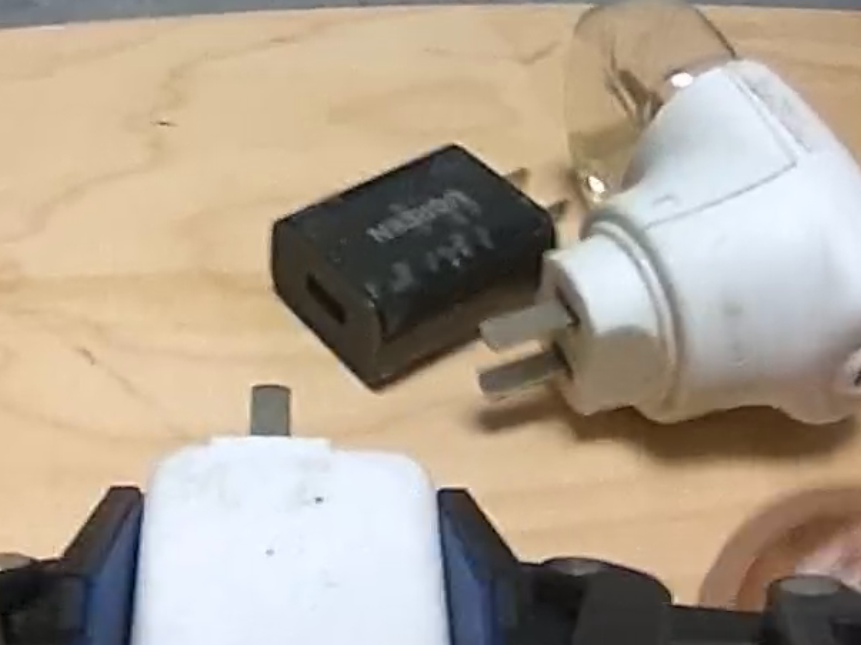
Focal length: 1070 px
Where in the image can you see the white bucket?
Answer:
There isn't a white bucket in this view.
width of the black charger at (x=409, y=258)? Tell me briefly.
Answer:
About 0.051 meters.
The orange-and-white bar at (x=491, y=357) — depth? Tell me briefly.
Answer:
I can't tell, because I don't see any orange-and-white bar.
